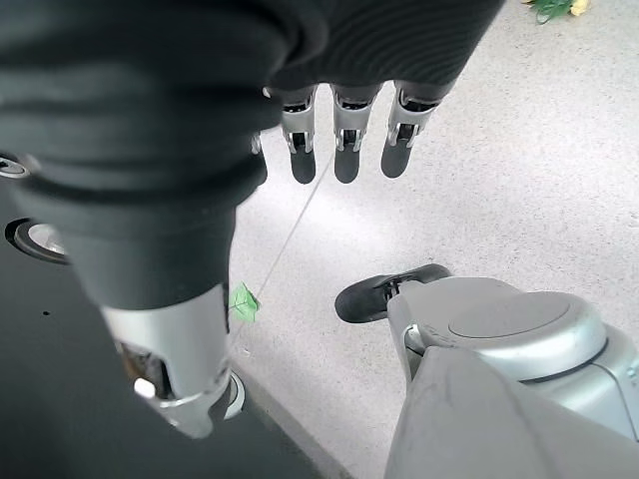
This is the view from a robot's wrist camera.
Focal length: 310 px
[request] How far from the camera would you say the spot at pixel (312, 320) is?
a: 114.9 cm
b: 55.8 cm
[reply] b
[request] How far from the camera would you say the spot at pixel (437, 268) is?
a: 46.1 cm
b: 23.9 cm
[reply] a
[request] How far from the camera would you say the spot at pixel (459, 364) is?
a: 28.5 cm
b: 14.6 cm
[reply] b
